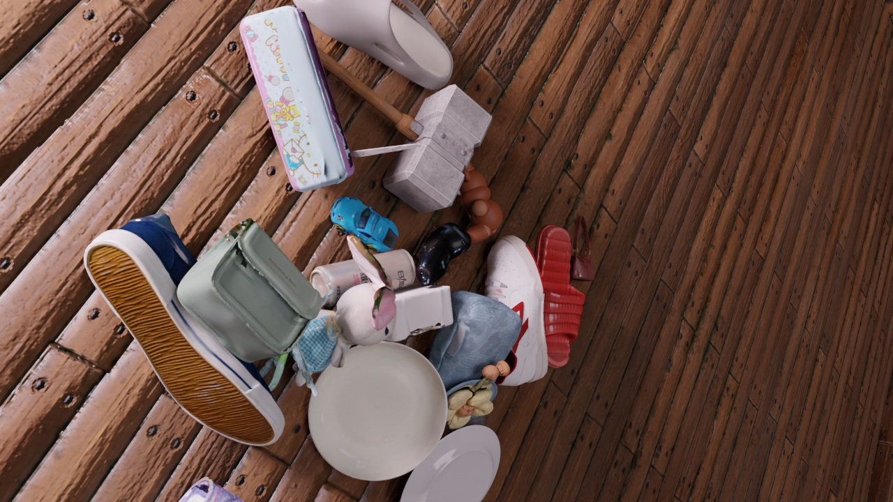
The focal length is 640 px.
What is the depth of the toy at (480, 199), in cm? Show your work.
Edges: (470, 164), (483, 241)
True size across the view: about 11.9 cm
Apparent size = sqrt((483 - 470)^2 + (241 - 164)^2) = 78 px
Depth = focal length * true size / apparent size = 640 * 11.9 / 78 = 97.6 cm
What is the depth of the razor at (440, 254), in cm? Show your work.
Edges: (464, 230), (417, 281)
True size across the view: about 9.8 cm
Apparent size = sqrt((464 - 417)^2 + (281 - 230)^2) = 69 px
Depth = focal length * true size / apparent size = 640 * 9.8 / 69 = 90.9 cm
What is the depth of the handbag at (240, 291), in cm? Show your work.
Edges: (203, 254), (291, 349)
True size across the view: about 13.4 cm
Apparent size = sqrt((291 - 203)^2 + (349 - 254)^2) = 129 px
Depth = focal length * true size / apparent size = 640 * 13.4 / 129 = 66.5 cm
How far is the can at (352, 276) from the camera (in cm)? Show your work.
Edges: (314, 288), (413, 260)
True size across the view: about 13.6 cm
Apparent size = sqrt((413 - 314)^2 + (288 - 260)^2) = 103 px
Depth = focal length * true size / apparent size = 640 * 13.6 / 103 = 84.5 cm
